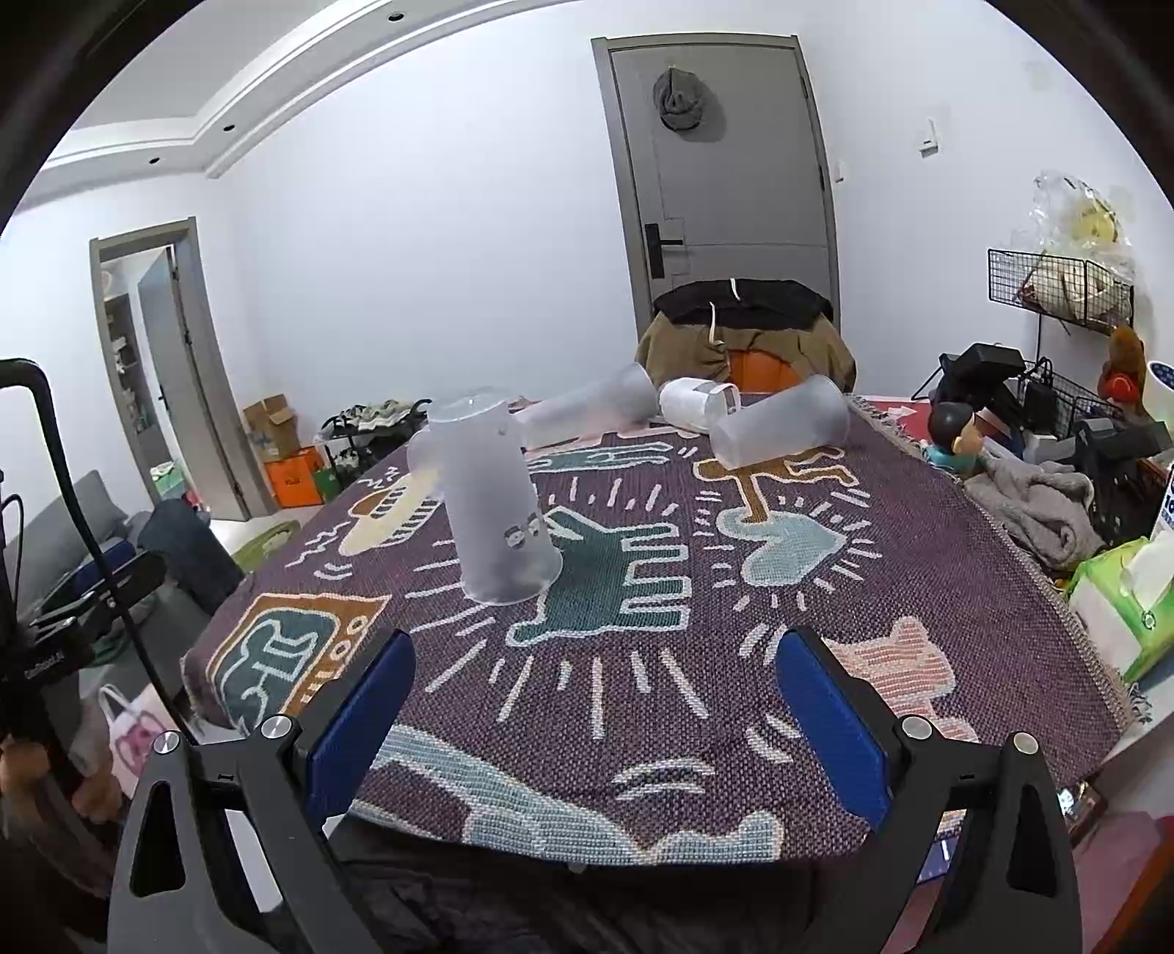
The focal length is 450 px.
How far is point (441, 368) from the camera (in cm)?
201.6
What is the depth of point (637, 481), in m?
0.48
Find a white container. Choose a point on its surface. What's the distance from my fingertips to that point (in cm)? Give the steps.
Where the fingertips would meet: at (598, 629), depth ≈ 12.9 cm
White container: at (698, 404), depth ≈ 53.7 cm
Forward = object depth − fingertip depth = 53.7 − 12.9 = 40.8 cm
Right of the fingertips ≈ 12.6 cm
Down from the fingertips ≈ -15.9 cm
Total distance = √(forward² + right² + down²) = √(40.8² + 12.6² + (-15.9)²) = 45.6 cm
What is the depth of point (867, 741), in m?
0.06
